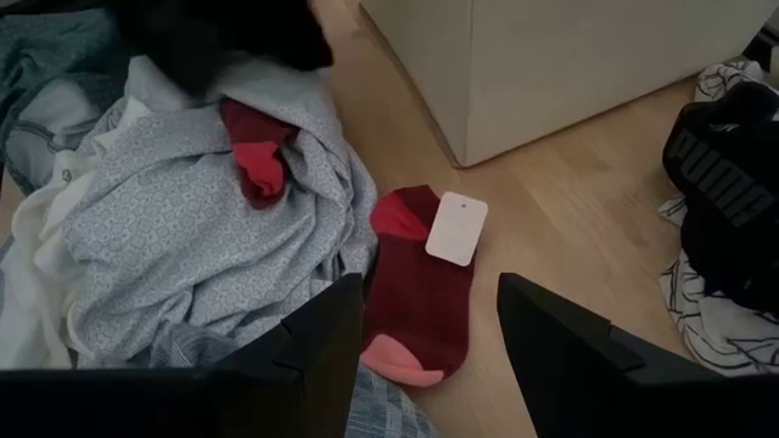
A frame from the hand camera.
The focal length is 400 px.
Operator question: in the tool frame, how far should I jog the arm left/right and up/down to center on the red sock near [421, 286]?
1.1 centimeters right, then 8.4 centimeters down
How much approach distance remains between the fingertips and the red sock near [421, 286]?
14.6 centimeters
